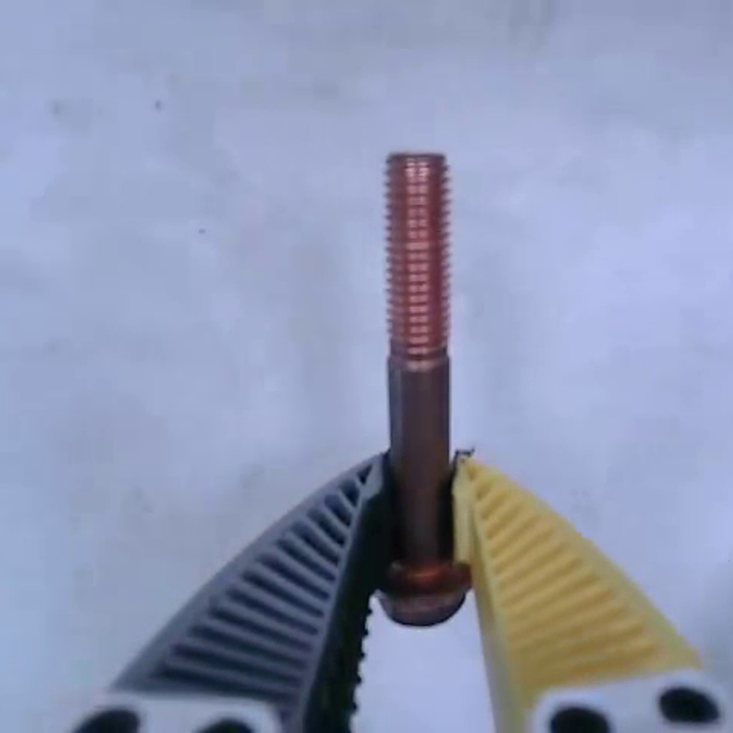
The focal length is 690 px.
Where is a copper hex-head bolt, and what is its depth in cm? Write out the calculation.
Location: (426, 587)
Opposite edges: (424, 625), (429, 155)
Size in the image = sqrt((429 - 424)^2 + (625 - 155)^2) = 470 px
True size ≈ 8.2 cm
Distance from the camera = focal length * true size / size in the image = 690 * 8.2 / 470 = 12.0 cm
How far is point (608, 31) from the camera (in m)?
0.146
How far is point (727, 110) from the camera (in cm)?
15.4
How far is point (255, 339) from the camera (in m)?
0.168
